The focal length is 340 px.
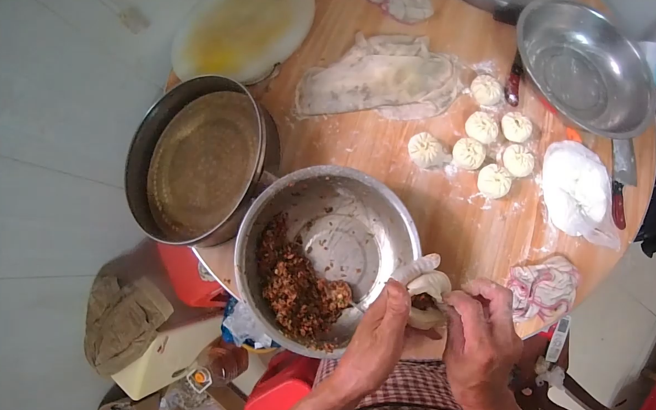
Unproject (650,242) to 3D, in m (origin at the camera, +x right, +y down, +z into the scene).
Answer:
(1.065, 0.086, 0.746)

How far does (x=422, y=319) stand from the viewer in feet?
1.081

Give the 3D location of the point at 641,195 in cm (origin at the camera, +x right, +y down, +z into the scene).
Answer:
(71.9, -5.5, 54.0)

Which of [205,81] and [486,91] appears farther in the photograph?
[205,81]

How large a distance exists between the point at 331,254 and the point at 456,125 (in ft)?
1.226

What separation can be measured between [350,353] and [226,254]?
1.584 feet

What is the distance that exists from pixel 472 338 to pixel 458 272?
37.0 centimetres

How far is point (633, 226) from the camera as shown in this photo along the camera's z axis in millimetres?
536

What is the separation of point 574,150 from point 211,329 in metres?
1.296

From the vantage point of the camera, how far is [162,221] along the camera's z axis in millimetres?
769

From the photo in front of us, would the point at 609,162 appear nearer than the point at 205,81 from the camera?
Yes

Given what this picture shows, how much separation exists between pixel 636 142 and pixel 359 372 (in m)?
0.817

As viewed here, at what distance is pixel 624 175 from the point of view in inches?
21.87

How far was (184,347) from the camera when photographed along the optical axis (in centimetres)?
104.4

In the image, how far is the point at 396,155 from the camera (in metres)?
0.684

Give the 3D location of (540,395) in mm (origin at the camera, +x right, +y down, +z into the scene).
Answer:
(613, 560, 740)

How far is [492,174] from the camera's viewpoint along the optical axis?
0.600 meters

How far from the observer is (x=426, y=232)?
2.126 ft

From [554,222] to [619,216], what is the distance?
0.562 ft

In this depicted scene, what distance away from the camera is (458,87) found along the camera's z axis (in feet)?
2.210
